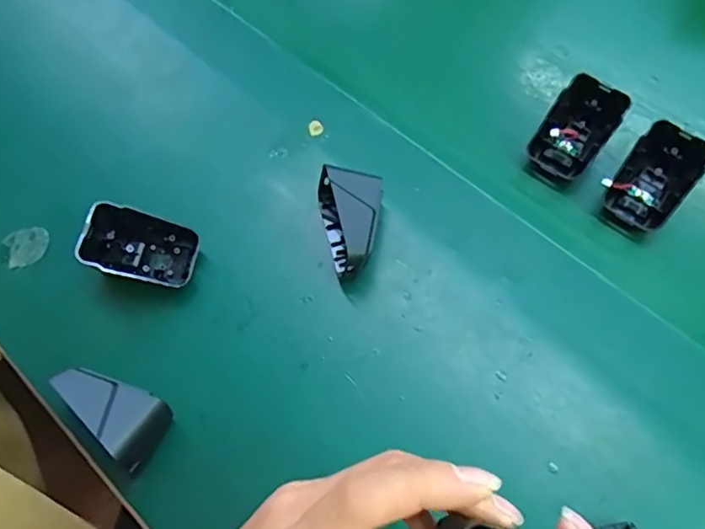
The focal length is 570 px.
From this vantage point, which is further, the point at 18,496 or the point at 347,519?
the point at 18,496

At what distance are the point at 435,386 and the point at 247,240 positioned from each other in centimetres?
16.3

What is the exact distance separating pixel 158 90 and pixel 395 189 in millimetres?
209

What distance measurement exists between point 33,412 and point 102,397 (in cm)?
13.9

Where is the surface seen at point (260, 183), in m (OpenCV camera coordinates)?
(-0.066, -0.058, 0.410)

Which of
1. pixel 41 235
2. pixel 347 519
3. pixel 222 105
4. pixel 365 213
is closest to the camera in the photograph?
pixel 347 519

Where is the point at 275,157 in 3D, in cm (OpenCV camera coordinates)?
(-5.5, -7.6, 40.8)

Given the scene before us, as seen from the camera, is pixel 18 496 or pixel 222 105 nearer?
pixel 18 496

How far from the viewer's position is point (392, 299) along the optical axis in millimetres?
367

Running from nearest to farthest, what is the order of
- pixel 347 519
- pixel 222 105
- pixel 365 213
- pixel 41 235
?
pixel 347 519, pixel 365 213, pixel 41 235, pixel 222 105

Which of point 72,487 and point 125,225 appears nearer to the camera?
point 125,225

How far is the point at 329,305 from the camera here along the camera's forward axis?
0.371 m

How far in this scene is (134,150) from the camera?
457 millimetres

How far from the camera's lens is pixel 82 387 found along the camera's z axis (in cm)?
32.2

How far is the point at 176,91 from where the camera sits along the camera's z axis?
0.452m

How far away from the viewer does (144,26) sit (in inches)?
18.17

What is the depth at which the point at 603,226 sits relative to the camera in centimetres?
39.3

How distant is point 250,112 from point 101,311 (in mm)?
179

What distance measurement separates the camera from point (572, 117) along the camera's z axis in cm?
40.7

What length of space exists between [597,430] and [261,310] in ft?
0.708

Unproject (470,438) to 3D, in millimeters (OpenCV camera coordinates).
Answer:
(68, 100, 332)

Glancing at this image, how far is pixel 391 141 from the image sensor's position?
0.405 metres

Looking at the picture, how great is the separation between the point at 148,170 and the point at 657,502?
405 millimetres
